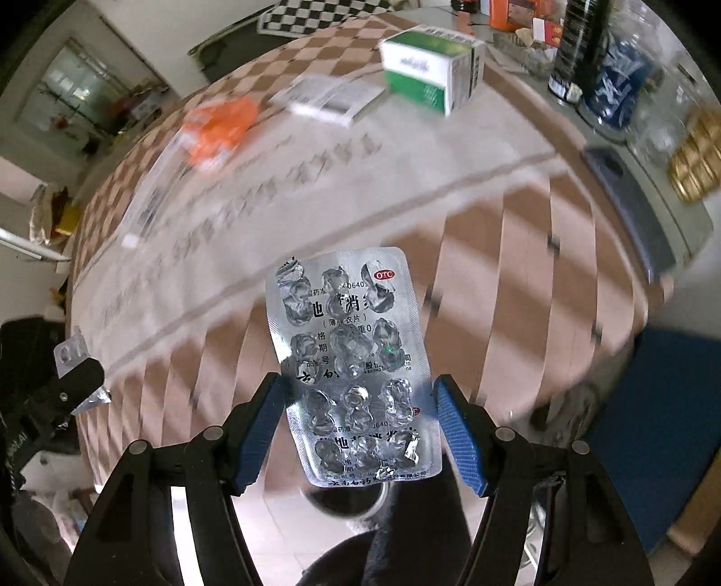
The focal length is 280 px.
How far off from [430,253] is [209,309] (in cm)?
20.7

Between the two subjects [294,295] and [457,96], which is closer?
[294,295]

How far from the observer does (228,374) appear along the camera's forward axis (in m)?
0.223

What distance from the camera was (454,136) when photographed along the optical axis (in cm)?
22.4

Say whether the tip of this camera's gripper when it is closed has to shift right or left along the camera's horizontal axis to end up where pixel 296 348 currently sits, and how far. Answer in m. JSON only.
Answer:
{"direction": "left", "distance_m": 0.030}

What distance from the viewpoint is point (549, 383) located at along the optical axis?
0.168m

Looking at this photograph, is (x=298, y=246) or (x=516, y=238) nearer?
(x=516, y=238)

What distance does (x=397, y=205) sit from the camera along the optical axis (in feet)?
0.724

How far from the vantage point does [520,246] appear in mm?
192

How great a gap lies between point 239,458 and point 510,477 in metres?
0.075

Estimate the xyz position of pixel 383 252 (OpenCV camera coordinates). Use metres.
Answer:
(0.011, -0.024, 0.123)

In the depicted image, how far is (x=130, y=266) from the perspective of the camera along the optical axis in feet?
0.960

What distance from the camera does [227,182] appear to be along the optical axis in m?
0.273

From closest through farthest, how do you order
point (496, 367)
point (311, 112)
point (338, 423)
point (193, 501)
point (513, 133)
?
point (193, 501) → point (338, 423) → point (496, 367) → point (513, 133) → point (311, 112)

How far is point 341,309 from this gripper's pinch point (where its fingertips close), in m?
0.037

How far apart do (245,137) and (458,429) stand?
0.373m

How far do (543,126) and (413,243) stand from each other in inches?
8.55

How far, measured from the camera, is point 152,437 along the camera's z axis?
23.2 centimetres

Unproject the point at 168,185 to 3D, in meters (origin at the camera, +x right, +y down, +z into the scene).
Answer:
(-0.280, -0.176, 0.307)

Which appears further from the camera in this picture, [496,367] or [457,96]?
[457,96]

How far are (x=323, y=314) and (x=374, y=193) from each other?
5.86 inches

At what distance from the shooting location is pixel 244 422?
0.080 m

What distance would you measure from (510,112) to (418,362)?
293mm

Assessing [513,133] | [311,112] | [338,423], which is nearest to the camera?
[338,423]

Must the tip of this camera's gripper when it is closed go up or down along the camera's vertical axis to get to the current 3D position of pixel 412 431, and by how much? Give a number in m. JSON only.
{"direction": "down", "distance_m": 0.023}

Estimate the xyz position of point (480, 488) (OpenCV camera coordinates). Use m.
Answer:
(0.034, 0.051, 0.059)

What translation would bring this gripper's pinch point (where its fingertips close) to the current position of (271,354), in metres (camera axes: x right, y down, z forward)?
(-0.073, 0.004, 0.089)
